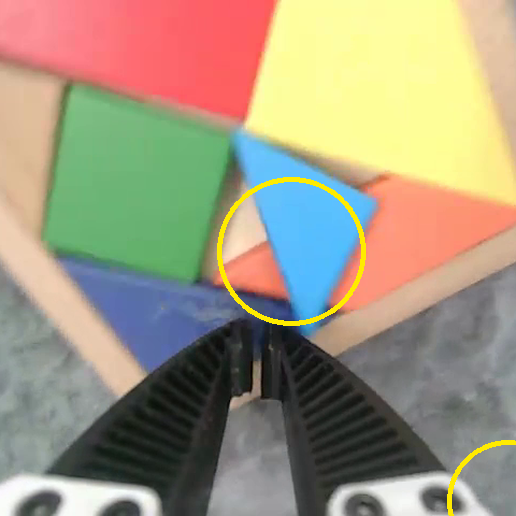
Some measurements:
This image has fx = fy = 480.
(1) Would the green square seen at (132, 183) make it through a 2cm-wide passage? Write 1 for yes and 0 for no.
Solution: 0
